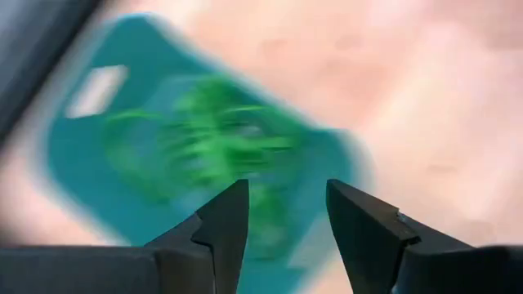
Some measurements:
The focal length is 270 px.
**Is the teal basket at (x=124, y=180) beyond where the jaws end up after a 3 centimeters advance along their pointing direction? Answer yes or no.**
Yes.

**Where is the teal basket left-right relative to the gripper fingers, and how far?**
Left 10.3 centimeters.

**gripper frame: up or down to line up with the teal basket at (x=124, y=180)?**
Down.

